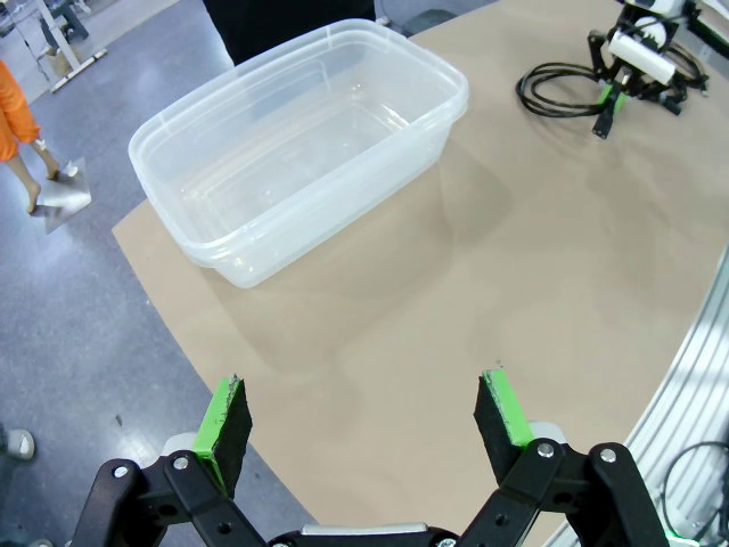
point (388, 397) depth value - 0.373 m
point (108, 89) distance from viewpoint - 2.021 m
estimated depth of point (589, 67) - 0.568 m
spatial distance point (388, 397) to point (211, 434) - 0.285 m
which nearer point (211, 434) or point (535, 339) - Point (211, 434)
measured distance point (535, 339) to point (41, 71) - 3.703 m
